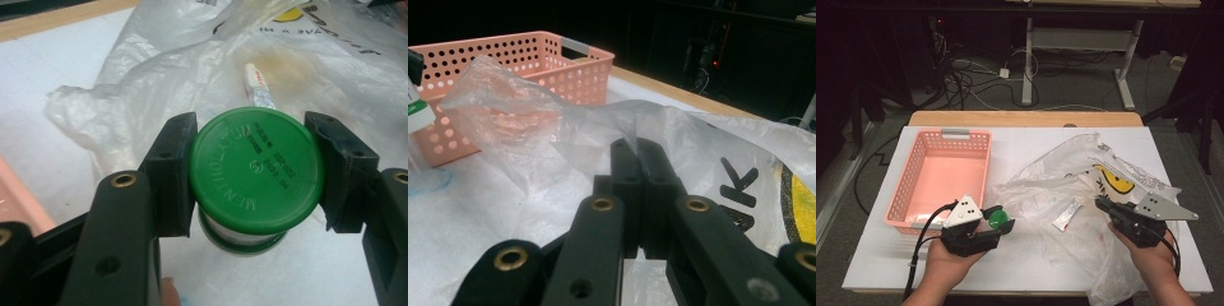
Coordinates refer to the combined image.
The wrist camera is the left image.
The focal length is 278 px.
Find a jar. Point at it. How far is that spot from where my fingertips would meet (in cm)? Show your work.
Where the fingertips would meet: pixel (248, 141), depth: about 10.8 cm
Jar: pixel (255, 168), depth: about 7.2 cm
Forward = object depth - fingertip depth = 7.2 - 10.8 = -3.6 cm
Right of the fingertips: about 0.0 cm
Down from the fingertips: about 0.9 cm
Straight-line distance = sqrt(forward^2 + right^2 + down^2) = sqrt((-3.6)^2 + 0.0^2 + 0.9^2) = 3.7 cm
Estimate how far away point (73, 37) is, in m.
0.361
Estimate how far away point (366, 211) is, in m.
0.067
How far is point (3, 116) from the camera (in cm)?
26.2
